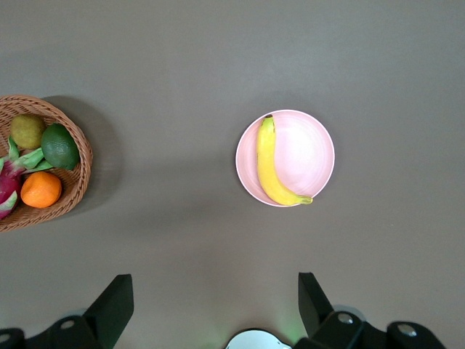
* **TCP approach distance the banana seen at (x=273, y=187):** 41 cm
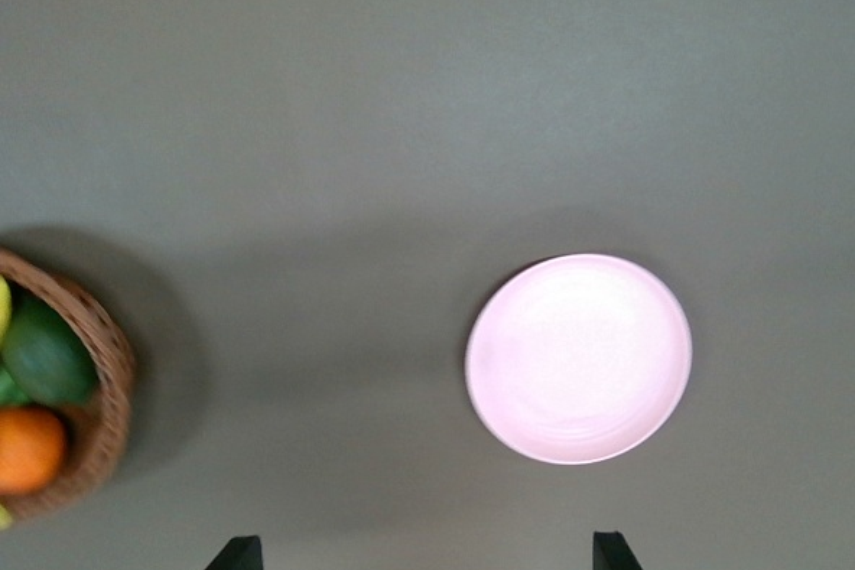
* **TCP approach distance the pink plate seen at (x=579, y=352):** 35 cm
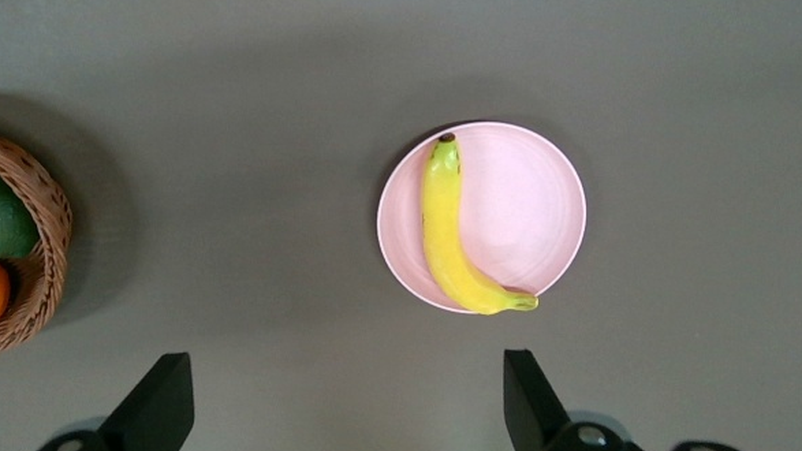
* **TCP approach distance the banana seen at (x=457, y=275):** 34 cm
